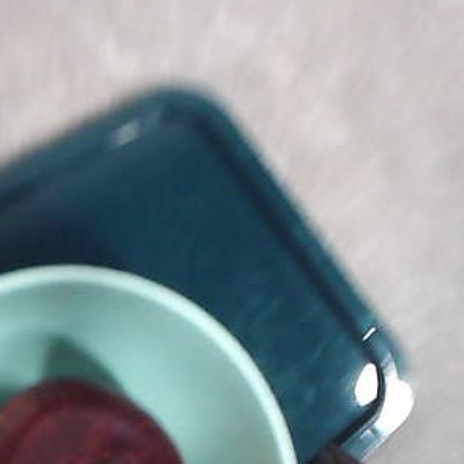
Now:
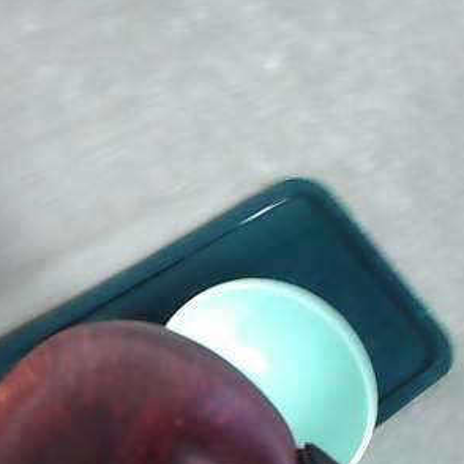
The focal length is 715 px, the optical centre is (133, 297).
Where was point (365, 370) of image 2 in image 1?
[288, 447]
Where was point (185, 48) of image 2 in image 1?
out of view
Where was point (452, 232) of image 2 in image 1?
[406, 184]
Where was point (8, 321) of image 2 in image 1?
out of view
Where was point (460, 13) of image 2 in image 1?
out of view
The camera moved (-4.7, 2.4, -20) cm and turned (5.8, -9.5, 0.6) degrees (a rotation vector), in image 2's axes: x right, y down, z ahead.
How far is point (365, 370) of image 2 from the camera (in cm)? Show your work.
In image 1: (288, 447)
Lens distortion: small
Without the rotation = (288, 447) rotated by (-5.8, 9.5, -0.6) degrees = (427, 532)
Shift in y = 532 − 370 = 162 px
Pixels from centre = 532 − 297 = 235 px
Depth = (focal length × move down − pixels from centre × move ahead) / shift = (715 × 2.4 − 235 × (-20)) / 162 = (1716 − (-4700)) / 162 = 6416 / 162 = 39.6 cm
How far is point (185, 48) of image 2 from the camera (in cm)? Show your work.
In image 1: out of view, so can't triangulate
Depth ≈ 52.8 cm
